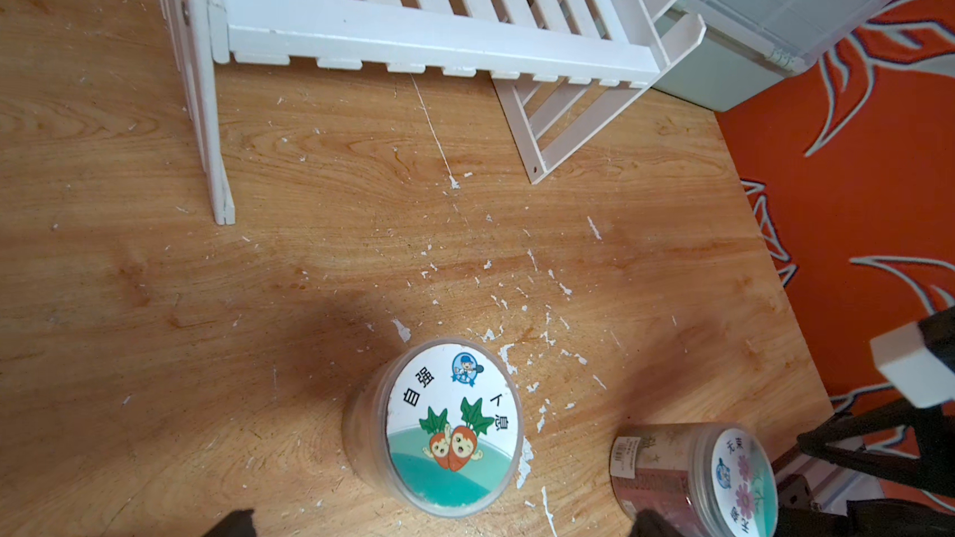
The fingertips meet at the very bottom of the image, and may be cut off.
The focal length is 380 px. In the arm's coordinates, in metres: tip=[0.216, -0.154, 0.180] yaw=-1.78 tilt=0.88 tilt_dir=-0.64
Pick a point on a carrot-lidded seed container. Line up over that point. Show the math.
Carrot-lidded seed container: at (454, 430)
Where the gripper would land: (321, 478)
Offset right in the image ≈ 0.048 m
Offset up in the image ≈ 0.024 m
Image right, in the arm's axes = (cos(yaw), sin(yaw)) = (cos(-1.78), sin(-1.78)) = (-0.208, -0.978)
Image up, in the arm's axes = (-sin(yaw), cos(yaw)) = (0.978, -0.208)
Move = offset right × image right + offset up × image up = 0.048 × (-0.208, -0.978) + 0.024 × (0.978, -0.208) = (0.013, -0.052) m
New position = tip + move = (0.216, -0.154) + (0.013, -0.052) = (0.229, -0.206) m
Length of the move = √(0.013² + (-0.052)²) = 0.054 m
Lined up before the move (within 0.02 m)? 0.054 ≥ 0.02, so no
